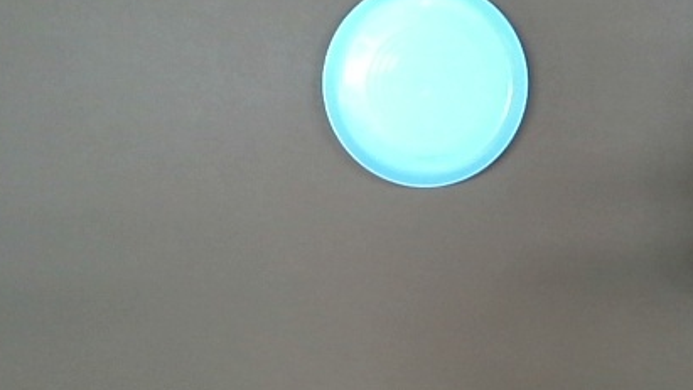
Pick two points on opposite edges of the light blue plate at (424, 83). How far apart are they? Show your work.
Actual size ~ 18.5 cm
Edges: (322, 83), (526, 83)
Size in the image = 526 - 322 = 204 px
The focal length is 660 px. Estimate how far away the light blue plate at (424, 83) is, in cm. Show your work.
Distance from the camera = focal length * actual size / size in the image = 660 * 18.5 / 204 = 59.9 cm
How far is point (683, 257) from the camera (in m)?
0.618
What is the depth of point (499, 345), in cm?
63.6
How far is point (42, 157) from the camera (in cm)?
63.3
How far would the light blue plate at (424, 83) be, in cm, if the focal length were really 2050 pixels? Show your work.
Distance from the camera = focal length * actual size / size in the image = 2050 * 18.5 / 204 = 185.9 cm
